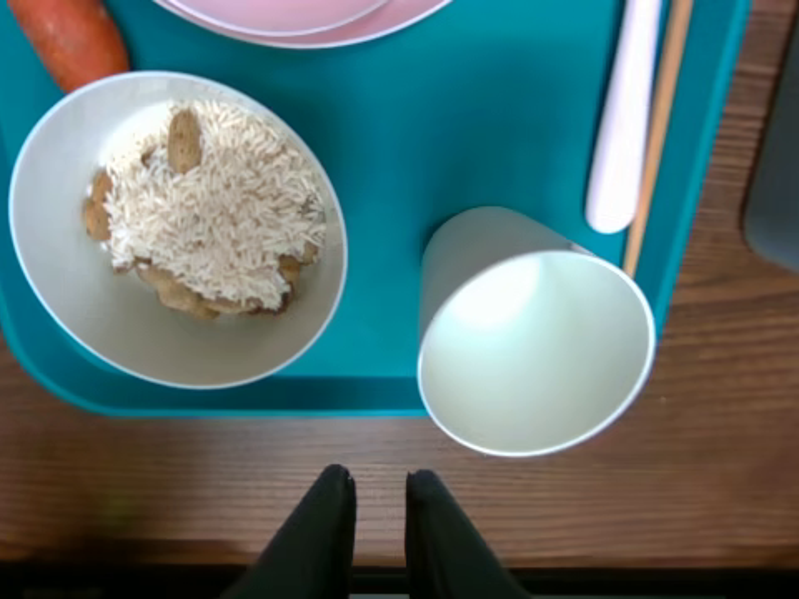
[request] Check: the orange carrot lies to the left of the end effector? True or false?
[reply] True
[request] What is the remaining forward travel for the fingers to reach the orange carrot? Measure in centimetres.
[reply] 13.1 cm
[request] Homework: given the wrist camera view, must the robot's hand move up or down to point directly at the orange carrot?
[reply] Up
